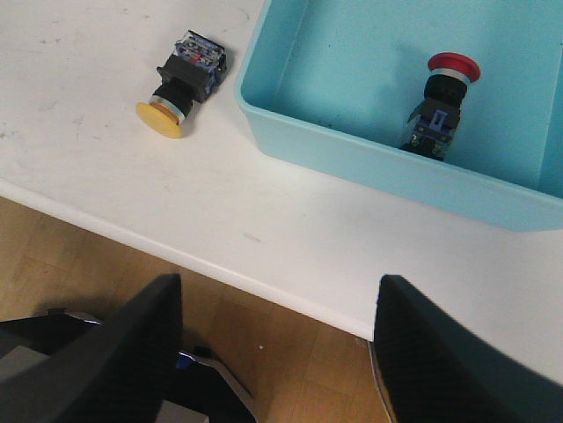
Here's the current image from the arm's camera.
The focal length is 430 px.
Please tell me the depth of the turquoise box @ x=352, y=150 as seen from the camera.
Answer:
The photo places the turquoise box @ x=352, y=150 at a depth of 25.6 cm.
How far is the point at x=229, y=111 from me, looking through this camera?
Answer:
The camera depth at the point at x=229, y=111 is 35.0 cm.
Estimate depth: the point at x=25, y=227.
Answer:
The point at x=25, y=227 lies at roughly 109.7 cm from the camera.
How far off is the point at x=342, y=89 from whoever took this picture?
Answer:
Relative to the camera, the point at x=342, y=89 sits at a depth of 35.0 cm.
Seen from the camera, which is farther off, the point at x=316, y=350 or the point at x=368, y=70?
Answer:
Of the point at x=316, y=350 and the point at x=368, y=70, the one with the larger depth is the point at x=316, y=350.
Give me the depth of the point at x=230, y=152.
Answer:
The camera is separated from the point at x=230, y=152 by 34.3 cm.
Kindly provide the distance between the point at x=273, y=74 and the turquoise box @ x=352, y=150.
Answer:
The estimated distance from the turquoise box @ x=352, y=150 to the point at x=273, y=74 is 10.3 cm.
